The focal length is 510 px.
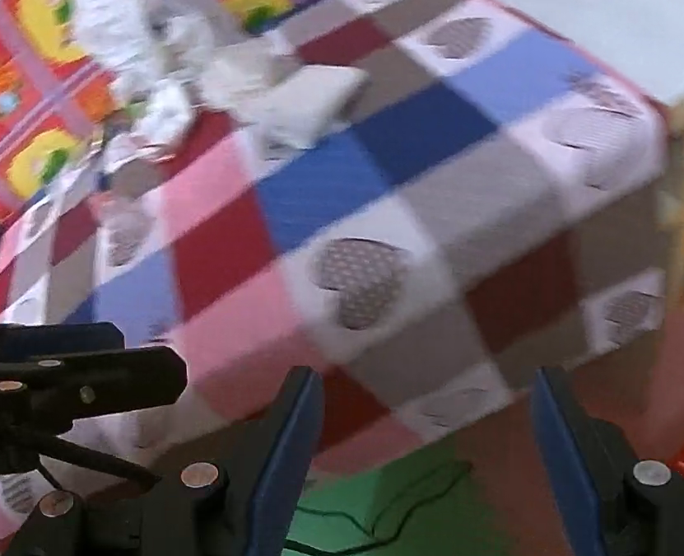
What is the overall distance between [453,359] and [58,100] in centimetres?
51.0

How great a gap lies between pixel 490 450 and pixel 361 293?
2.498ft

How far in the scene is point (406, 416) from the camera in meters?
0.334

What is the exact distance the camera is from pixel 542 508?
0.787m

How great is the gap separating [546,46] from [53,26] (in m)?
0.492

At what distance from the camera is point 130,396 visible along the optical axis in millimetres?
142

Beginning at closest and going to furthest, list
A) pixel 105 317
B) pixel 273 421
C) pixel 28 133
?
pixel 273 421, pixel 105 317, pixel 28 133

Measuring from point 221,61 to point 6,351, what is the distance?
0.262 metres

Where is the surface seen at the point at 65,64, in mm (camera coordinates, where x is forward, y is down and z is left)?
(470, -226, 321)

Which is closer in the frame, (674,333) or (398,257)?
(398,257)

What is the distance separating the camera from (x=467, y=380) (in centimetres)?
32.7

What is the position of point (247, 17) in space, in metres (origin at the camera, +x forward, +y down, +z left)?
(0.505, -0.284, 0.115)

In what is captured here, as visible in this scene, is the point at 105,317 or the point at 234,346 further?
the point at 105,317

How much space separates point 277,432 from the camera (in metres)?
0.097

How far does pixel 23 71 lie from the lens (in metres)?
0.454

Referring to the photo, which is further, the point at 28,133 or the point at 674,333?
the point at 674,333

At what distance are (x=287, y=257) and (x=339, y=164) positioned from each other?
0.069 meters

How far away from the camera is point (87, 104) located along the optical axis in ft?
1.680

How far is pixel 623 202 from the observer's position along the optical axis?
0.829 ft

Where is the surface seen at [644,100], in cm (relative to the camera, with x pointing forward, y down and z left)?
(23.2, -9.9, -16.6)

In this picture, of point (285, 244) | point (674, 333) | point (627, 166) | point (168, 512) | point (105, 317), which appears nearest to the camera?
point (168, 512)

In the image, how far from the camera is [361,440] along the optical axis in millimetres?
338

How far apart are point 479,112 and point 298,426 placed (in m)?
0.238
